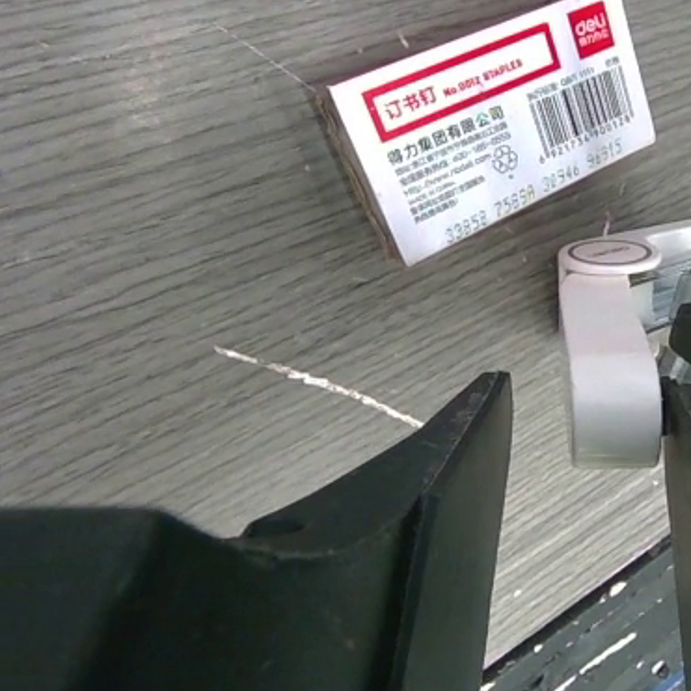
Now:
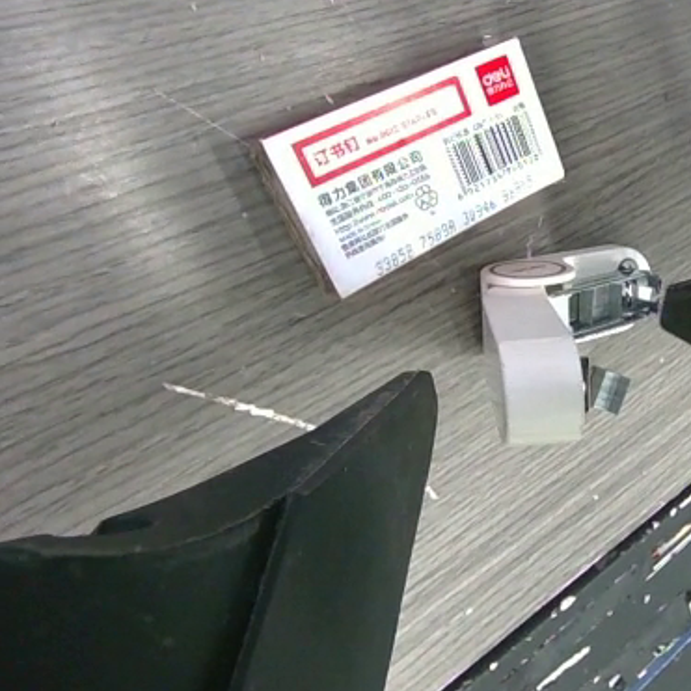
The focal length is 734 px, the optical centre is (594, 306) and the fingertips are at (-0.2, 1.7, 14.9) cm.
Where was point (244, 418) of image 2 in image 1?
[298, 386]
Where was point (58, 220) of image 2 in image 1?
[107, 166]
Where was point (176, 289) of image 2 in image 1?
[230, 246]
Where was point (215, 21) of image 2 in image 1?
out of view
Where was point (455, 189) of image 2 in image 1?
[537, 151]
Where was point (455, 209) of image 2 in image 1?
[535, 173]
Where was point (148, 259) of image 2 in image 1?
[201, 213]
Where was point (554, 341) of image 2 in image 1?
[633, 357]
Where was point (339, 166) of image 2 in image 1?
[413, 120]
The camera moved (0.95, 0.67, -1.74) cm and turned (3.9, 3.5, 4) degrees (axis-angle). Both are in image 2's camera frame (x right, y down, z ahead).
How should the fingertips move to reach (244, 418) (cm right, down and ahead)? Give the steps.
Match in image 1: (298, 386)
Lens distortion: small
Corrected for the turn = (298, 386) rotated by (-3.9, -3.5, -4) degrees = (249, 463)
Disparity in y = 463 - 418 = 45 px
Pixels from centre = 463 - 306 = 157 px
Depth = (focal length * move down - pixels from centre * move ahead) / disparity = (734 * 0.67 - 157 * (-1.74)) / 45 = (491.78 - (-273.18)) / 45 = 764.96 / 45 = 17.0 cm
Right of the camera = (x - centre x) * depth / focal length = (244 - 594) * 17.0 / 734 = -8.1 cm
Down from the camera = (y - centre y) * depth / focal length = (418 - 306) * 17.0 / 734 = 2.6 cm
From the fingertips = (right, down, depth) - fingertips = (-8.1, 2.6, 17.0) - (-0.2, 1.7, 14.9) = (-7.9, 0.9, 2.1) cm
If I closed now, would that point be between the fingertips? no
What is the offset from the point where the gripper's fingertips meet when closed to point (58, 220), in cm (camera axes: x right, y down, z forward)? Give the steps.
Match in image 1: (107, 166)
Lens distortion: small
Corrected for the turn = (107, 166) rotated by (-3.9, -3.5, -4) degrees = (37, 249)
Disparity in y = 249 - 220 = 29 px
Pixels from centre = 249 - 306 = -57 px
Depth = (focal length * move down - pixels from centre * move ahead) / disparity = (734 * 0.67 - (-57) * (-1.74)) / 29 = (491.78 - 99.18) / 29 = 392.6 / 29 = 13.5 cm
Right of the camera: about -10.0 cm
Down from the camera: about -1.6 cm
From the fingertips = (right, down, depth) - fingertips = (-10.0, -1.6, 13.5) - (-0.2, 1.7, 14.9) = (-9.8, -3.3, -1.4) cm
If I closed now, would that point be between the fingertips? no
